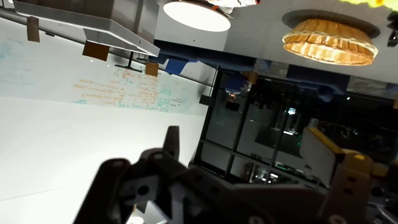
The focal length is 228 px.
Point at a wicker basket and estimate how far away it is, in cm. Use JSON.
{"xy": [329, 41], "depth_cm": 53.0}
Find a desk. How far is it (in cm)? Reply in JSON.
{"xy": [260, 30], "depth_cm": 75.2}
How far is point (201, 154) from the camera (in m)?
6.350
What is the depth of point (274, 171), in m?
5.434
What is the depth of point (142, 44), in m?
0.648
